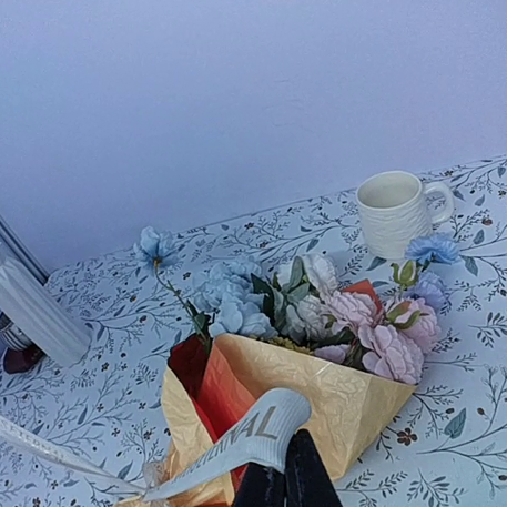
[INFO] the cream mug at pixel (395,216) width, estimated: 110 millimeters
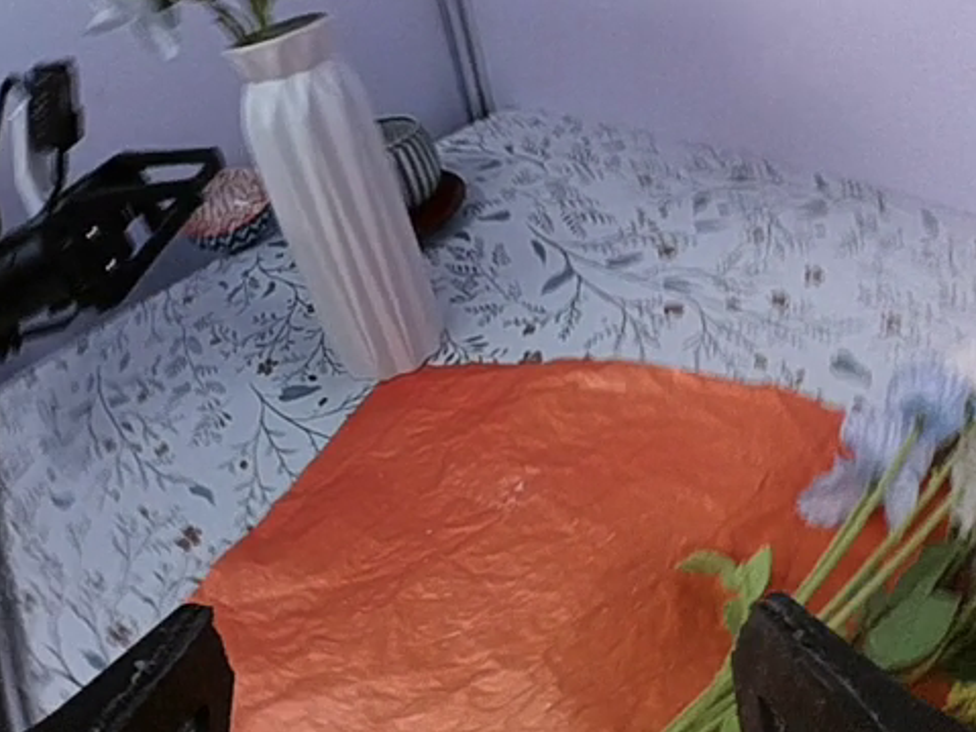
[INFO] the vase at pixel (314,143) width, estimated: 76 millimeters
